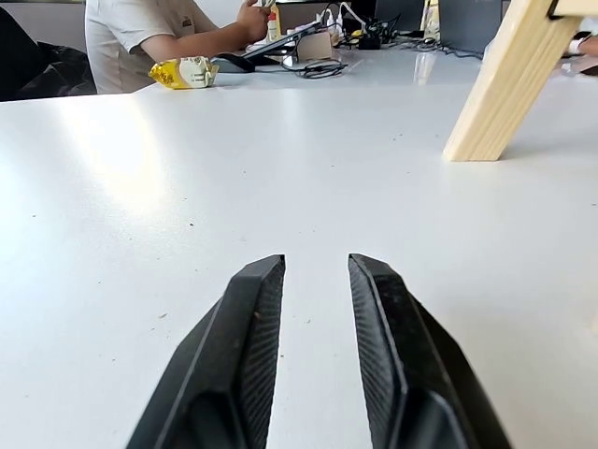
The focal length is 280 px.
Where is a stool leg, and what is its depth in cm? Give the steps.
Pixel: (495, 84)
Edges: (480, 70), (536, 98)
Size in the image = √((536 − 480)² + (98 − 70)²) = 63 px
Physical size ≈ 3.9 cm
Distance from the camera = focal length × physical size / size in the image = 280 × 3.9 / 63 = 17.3 cm
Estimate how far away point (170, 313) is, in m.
0.122
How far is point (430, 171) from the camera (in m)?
0.209
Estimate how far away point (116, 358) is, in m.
0.107
